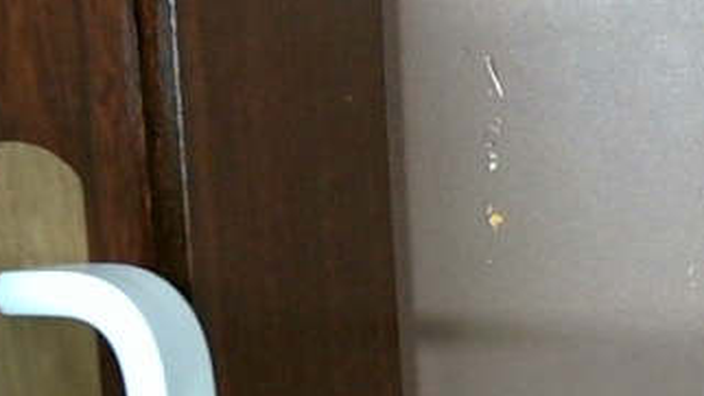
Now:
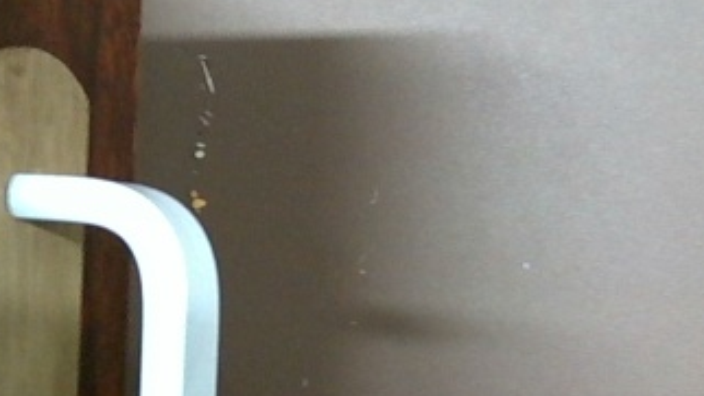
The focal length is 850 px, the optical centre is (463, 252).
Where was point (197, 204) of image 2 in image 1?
[492, 221]
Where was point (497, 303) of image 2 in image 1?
out of view
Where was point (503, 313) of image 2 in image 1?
out of view
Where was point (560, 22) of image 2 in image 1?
out of view
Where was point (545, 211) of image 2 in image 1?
out of view
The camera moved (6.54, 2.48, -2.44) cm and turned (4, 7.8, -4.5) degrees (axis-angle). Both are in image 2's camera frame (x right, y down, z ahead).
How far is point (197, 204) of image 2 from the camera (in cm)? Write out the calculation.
In image 1: (492, 221)
Lens distortion: small
Corrected for the turn = (492, 221) rotated by (-4, -7.8, 4.5) degrees = (376, 278)
Disparity in x = 376 - 197 = 179 px
Pixels from centre = 376 - 463 = -87 px
Depth = (focal length × move right - pixels from centre × move ahead) / disparity = (850 × 6.54 - (-87) × (-2.44)) / 179 = (5559 - 212.28) / 179 = 5346.72 / 179 = 29.9 cm
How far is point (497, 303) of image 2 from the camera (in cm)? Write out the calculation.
In image 1: out of view, so can't triangulate
Depth by eye ≈ 27.4 cm
